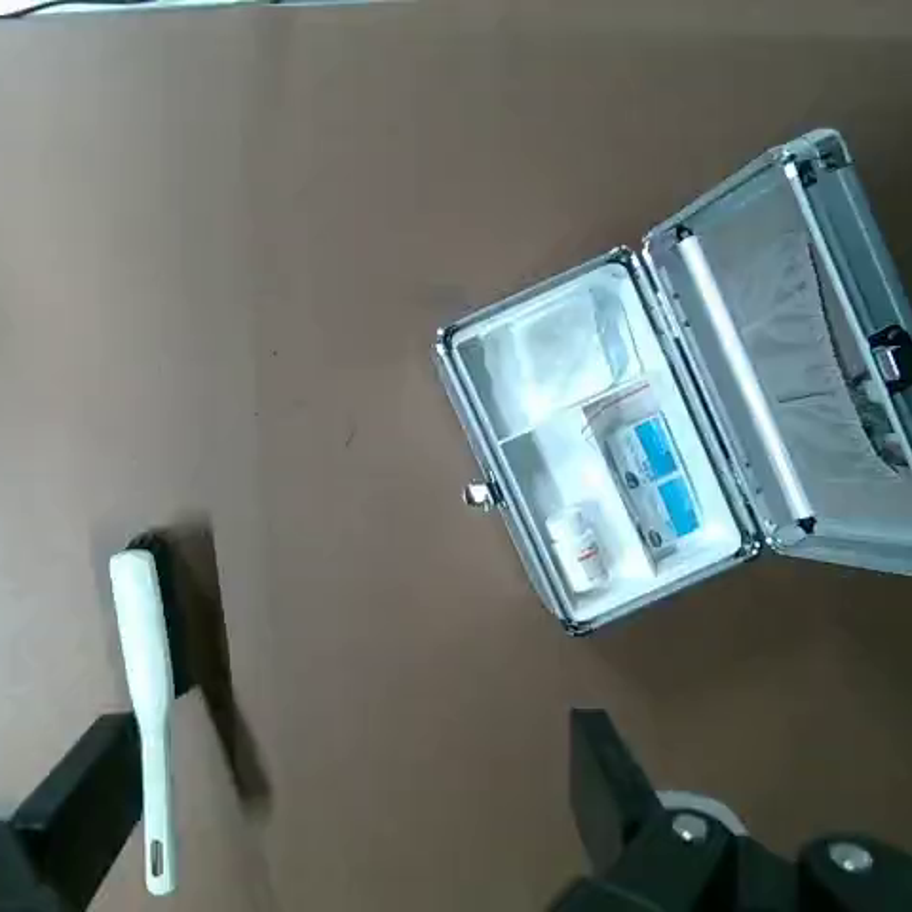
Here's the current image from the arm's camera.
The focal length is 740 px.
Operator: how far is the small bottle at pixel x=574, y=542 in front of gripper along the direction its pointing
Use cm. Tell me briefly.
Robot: About 39.4 cm, forward only.
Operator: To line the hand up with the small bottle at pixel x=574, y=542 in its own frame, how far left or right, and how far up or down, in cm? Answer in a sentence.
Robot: Move 13.7 cm to the right and 5.4 cm down.
